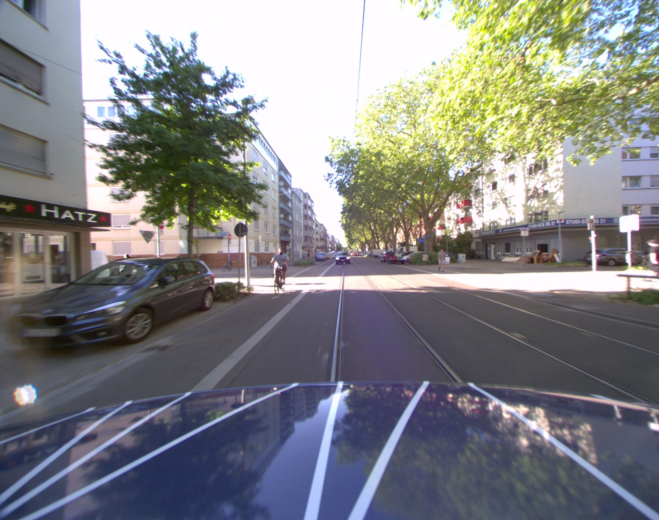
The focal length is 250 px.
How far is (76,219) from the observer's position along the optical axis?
1013 cm

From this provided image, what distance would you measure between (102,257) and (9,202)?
5391 millimetres

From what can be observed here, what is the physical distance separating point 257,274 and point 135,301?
16.4m

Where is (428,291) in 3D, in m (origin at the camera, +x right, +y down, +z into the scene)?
(4.16, 1.29, 10.34)

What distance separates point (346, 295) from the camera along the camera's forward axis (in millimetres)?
9934

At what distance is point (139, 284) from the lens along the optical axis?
649cm

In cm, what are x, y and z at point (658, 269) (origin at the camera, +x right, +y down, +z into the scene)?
(1353, 37, 975)

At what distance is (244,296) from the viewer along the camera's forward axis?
10309 mm

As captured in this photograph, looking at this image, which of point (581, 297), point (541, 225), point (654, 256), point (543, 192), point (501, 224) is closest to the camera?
point (581, 297)

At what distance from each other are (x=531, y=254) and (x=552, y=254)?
153 inches

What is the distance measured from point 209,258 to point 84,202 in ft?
61.4

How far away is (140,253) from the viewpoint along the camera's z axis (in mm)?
26715

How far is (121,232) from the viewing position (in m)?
26.7

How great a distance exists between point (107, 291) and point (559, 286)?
15416 mm

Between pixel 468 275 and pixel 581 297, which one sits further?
pixel 468 275

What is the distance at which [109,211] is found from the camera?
87.7 feet

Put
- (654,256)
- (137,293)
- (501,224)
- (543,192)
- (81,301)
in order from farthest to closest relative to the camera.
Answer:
(501,224)
(543,192)
(654,256)
(137,293)
(81,301)

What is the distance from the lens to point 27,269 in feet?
30.7

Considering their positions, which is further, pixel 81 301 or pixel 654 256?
pixel 654 256

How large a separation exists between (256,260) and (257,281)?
14.3 m

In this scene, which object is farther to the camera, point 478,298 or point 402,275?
point 402,275

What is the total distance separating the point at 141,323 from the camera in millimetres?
5025

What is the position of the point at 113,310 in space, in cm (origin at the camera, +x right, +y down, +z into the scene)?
(-371, 85, 457)
